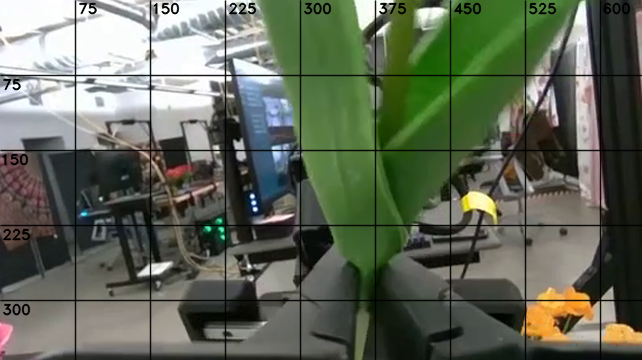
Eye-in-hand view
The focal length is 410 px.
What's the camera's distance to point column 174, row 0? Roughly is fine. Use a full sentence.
Point column 174, row 0 has a depth from the camera of 4.5 m.
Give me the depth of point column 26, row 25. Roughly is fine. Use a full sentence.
The estimated depth of point column 26, row 25 from the camera is 4.2 m.
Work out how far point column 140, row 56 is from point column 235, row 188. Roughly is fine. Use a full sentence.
The direct distance between point column 140, row 56 and point column 235, row 188 works out to 4.4 m.
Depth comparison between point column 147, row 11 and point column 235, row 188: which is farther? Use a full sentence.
Between point column 147, row 11 and point column 235, row 188, the greater distance from the camera belongs to point column 147, row 11.
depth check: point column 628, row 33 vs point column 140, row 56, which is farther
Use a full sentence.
For point column 628, row 33 versus point column 140, row 56, the deeper object is point column 140, row 56.
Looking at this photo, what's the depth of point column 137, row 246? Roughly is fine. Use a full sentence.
Relative to the camera, point column 137, row 246 sits at a depth of 4.5 m.
